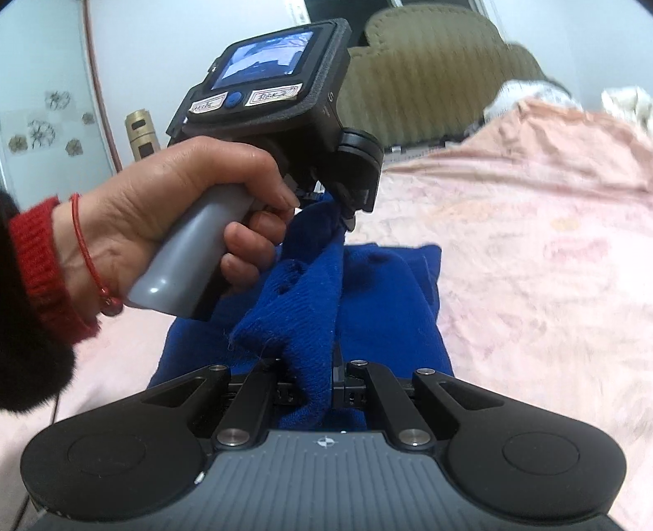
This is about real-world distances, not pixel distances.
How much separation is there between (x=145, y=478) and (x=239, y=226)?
14.6 cm

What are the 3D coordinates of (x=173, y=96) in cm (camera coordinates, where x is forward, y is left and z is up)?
(131.6, 80.4, 90.0)

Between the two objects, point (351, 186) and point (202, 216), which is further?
point (351, 186)

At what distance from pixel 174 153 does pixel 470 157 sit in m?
0.64

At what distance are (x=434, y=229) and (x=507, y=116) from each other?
54.6cm

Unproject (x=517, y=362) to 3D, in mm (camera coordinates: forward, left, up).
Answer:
(163, -122, -61)

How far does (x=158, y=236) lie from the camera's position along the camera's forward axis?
15.1cm

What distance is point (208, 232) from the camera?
6.24 inches

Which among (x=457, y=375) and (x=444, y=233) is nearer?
(x=457, y=375)

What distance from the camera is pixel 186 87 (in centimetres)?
130.6

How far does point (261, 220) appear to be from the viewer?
18.3cm

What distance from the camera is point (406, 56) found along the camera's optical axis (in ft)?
4.21

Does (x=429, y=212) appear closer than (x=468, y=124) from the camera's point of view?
Yes

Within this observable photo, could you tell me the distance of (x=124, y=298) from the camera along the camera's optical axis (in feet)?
0.46

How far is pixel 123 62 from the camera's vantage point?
117.2 cm

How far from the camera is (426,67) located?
1306 mm

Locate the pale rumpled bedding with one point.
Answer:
(626,105)

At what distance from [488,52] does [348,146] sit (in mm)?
1803
